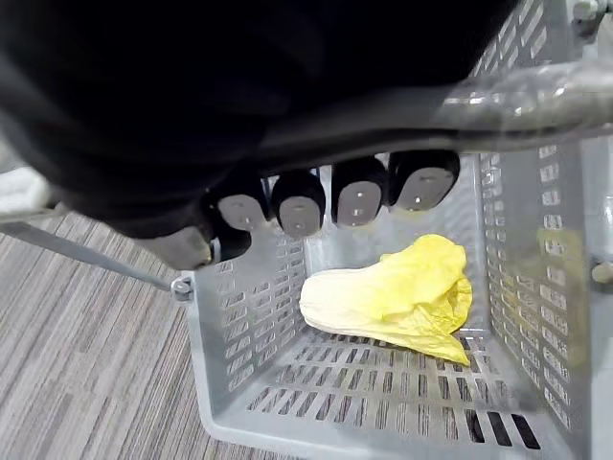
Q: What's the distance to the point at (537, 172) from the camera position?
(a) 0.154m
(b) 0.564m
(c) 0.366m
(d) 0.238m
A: (a) 0.154m
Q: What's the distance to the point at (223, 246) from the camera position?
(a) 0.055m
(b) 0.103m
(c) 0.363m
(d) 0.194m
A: (b) 0.103m
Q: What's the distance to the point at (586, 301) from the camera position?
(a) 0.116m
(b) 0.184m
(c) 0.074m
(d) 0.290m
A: (a) 0.116m
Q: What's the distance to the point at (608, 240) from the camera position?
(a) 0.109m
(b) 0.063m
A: (a) 0.109m
